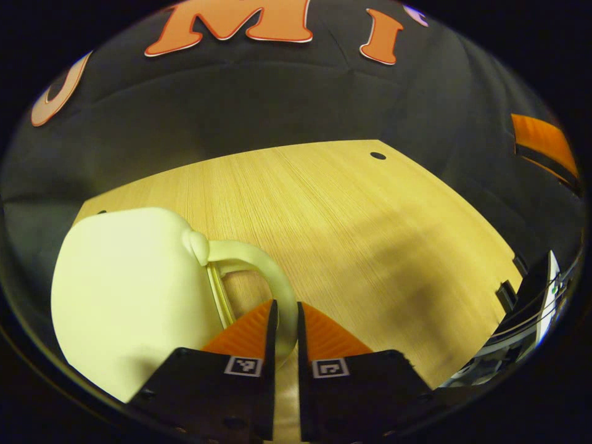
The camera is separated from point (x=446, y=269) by 29.6cm.
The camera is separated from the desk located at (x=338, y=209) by 41.4cm.
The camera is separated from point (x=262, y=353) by 7.5cm.
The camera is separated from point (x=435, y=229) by 37.3cm.
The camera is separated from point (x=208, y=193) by 44.3cm.
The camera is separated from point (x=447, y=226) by 38.1cm.
